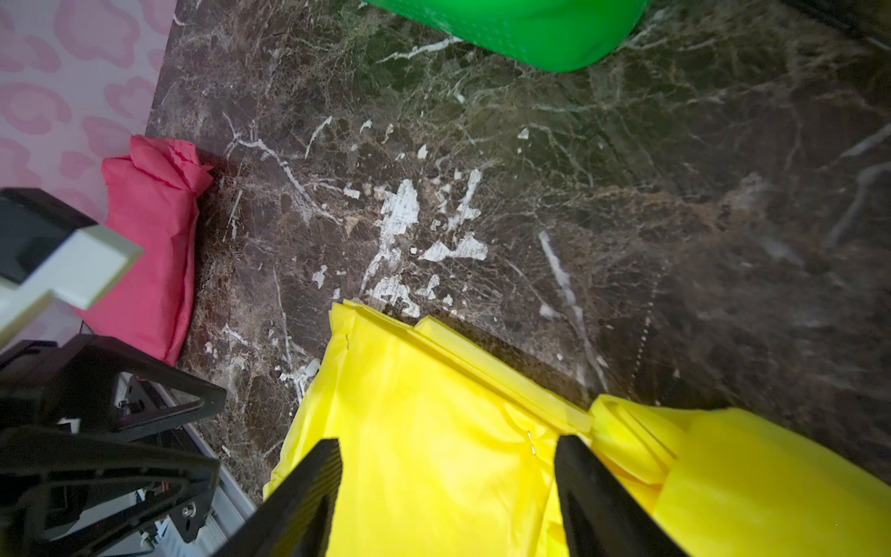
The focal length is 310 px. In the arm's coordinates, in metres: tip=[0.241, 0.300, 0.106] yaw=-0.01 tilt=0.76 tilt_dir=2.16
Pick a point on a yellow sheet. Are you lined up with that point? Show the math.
Yellow sheet: at (447, 428)
Where the gripper would land if lowered vertically: (515, 402)
Offset right in the image: about -0.040 m
Offset up in the image: about -0.017 m
Image right, in the arm's axes = (cos(yaw), sin(yaw)) = (cos(-0.01), sin(-0.01)) = (1.000, -0.010)
Image up, in the arm's axes = (-sin(yaw), cos(yaw)) = (0.010, 1.000)
Move = offset right * image right + offset up * image up = -0.040 * (1.000, -0.010) + (-0.017) * (0.010, 1.000) = (-0.040, -0.017) m
New position = tip + move = (0.241, 0.300) + (-0.040, -0.017) = (0.201, 0.283) m
Distance to move = sqrt((-0.040)^2 + (-0.017)^2) = 0.043 m
Lined up (within 0.02 m)? 0.043 >= 0.02, so no
